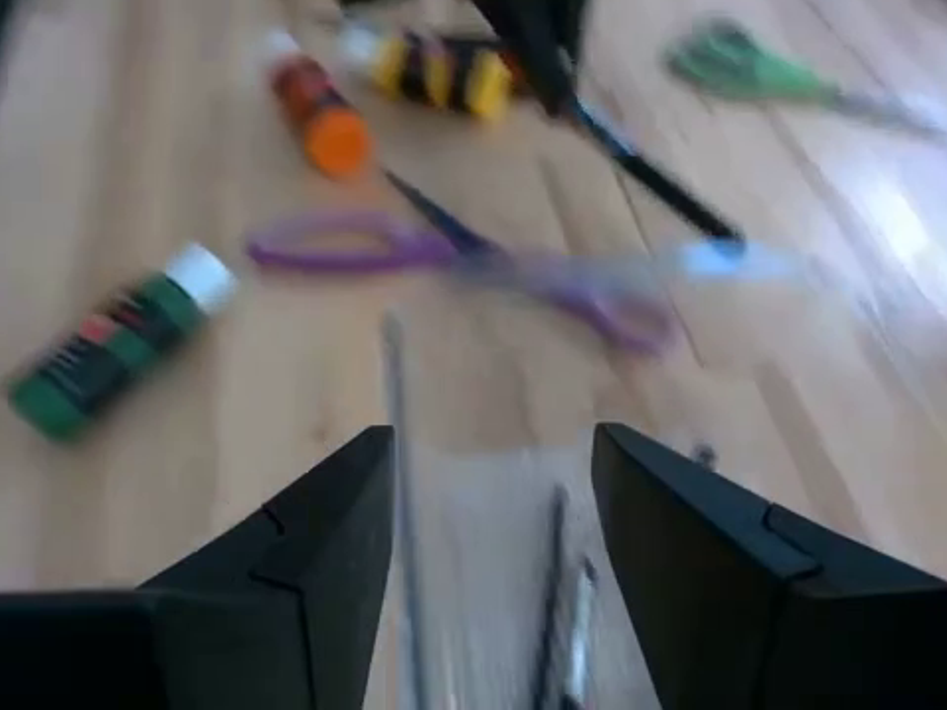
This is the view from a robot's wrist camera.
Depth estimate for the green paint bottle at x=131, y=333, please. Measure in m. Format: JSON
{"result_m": 0.263}
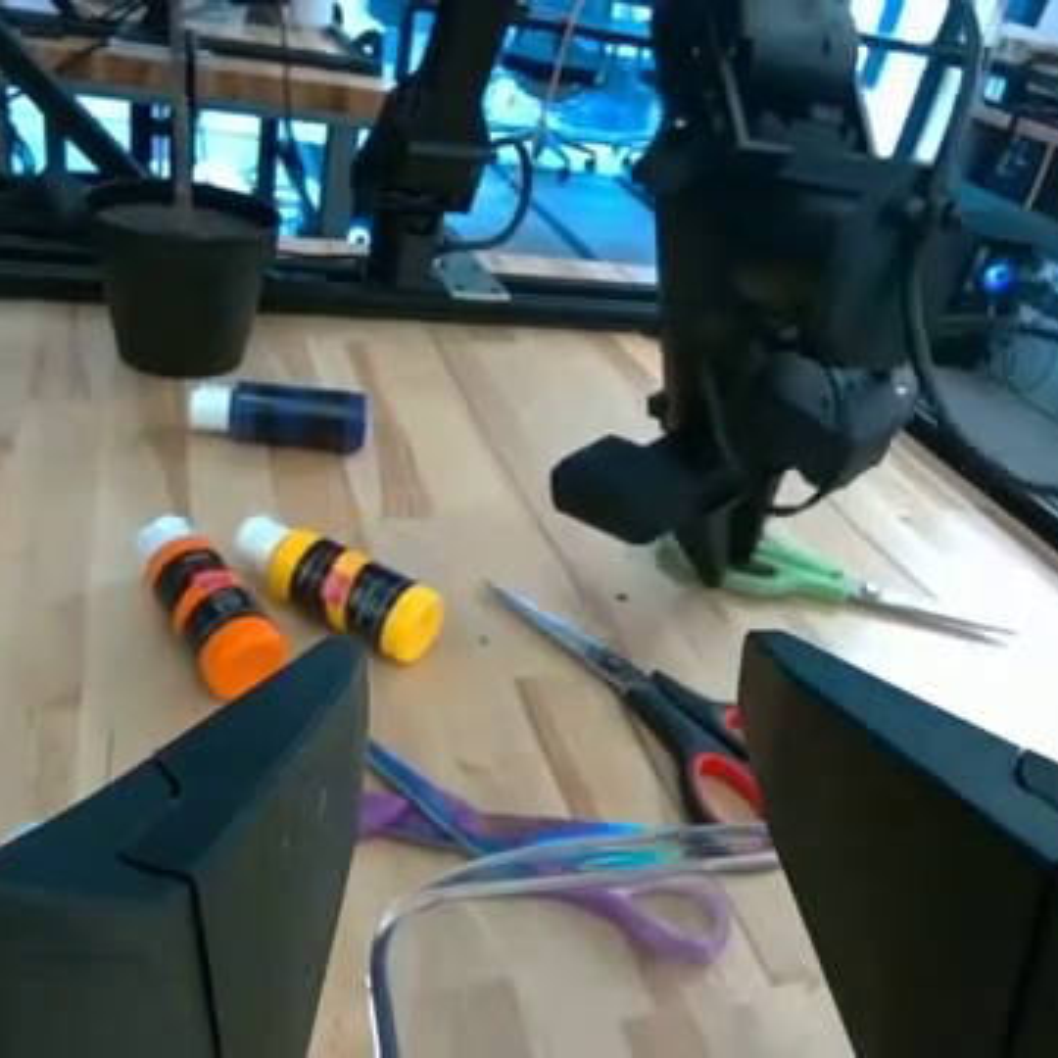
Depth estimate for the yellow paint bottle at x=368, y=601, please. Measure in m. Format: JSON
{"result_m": 0.410}
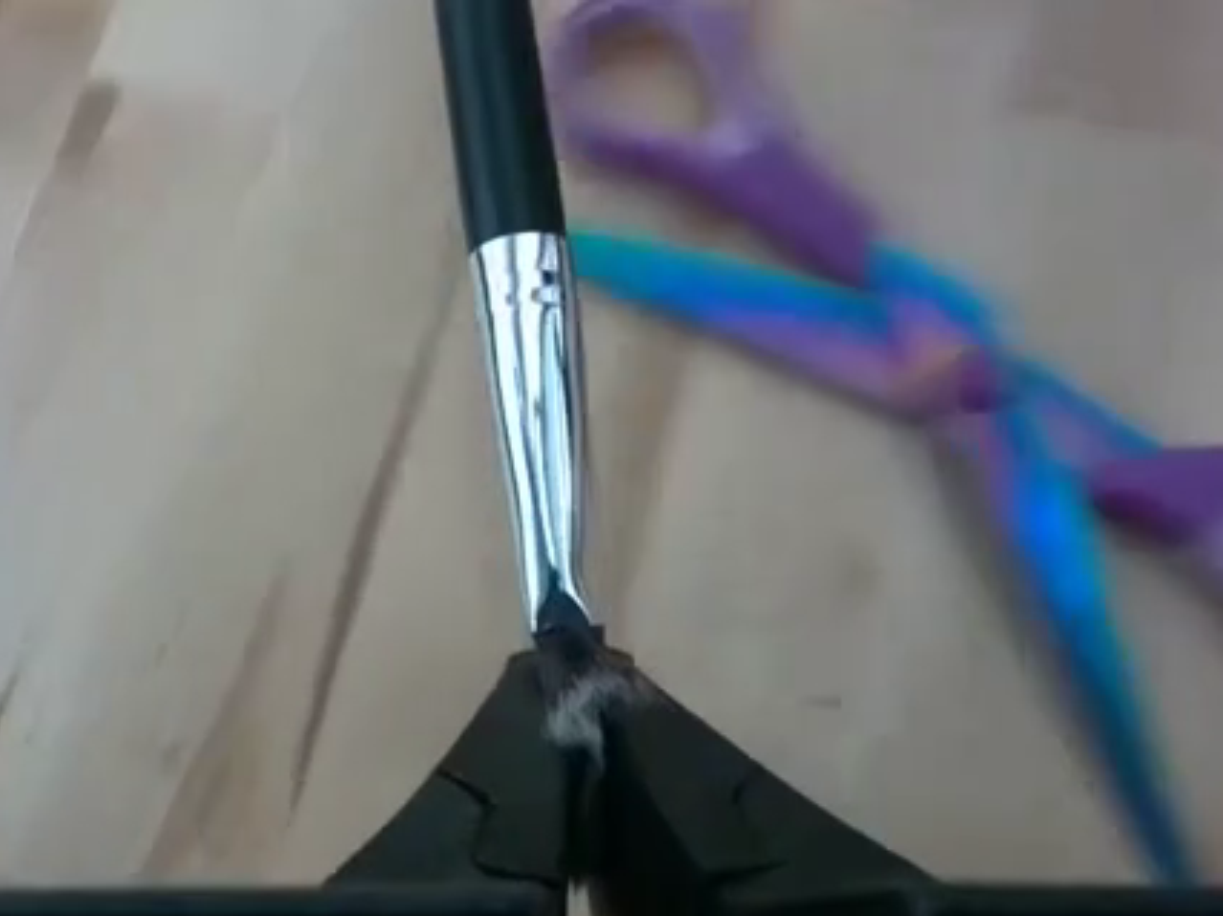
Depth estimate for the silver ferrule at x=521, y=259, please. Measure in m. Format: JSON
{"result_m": 0.106}
